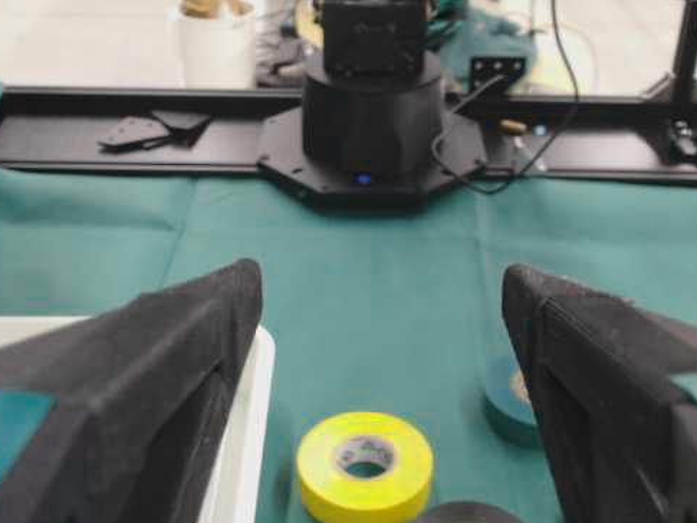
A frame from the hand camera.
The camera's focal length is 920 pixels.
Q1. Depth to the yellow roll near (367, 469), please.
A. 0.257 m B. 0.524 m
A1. B

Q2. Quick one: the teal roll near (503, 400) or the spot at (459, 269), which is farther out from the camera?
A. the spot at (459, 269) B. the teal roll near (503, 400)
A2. A

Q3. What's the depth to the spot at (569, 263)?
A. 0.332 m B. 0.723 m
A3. B

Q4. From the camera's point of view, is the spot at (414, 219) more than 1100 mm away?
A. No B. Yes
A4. A

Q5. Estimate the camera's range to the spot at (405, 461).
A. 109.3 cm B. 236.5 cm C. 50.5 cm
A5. C

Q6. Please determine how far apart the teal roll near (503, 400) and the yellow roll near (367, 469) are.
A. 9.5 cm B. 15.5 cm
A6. A

